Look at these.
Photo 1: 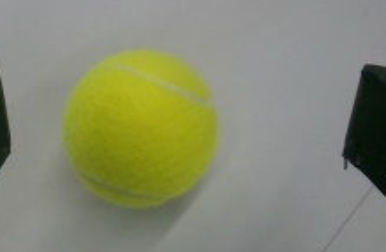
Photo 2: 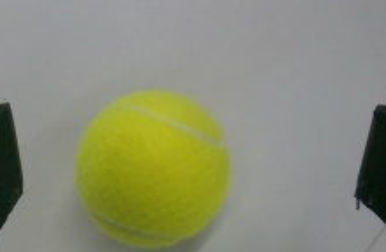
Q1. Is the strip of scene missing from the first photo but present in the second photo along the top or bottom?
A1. Top

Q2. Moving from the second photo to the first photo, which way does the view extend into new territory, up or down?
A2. Down

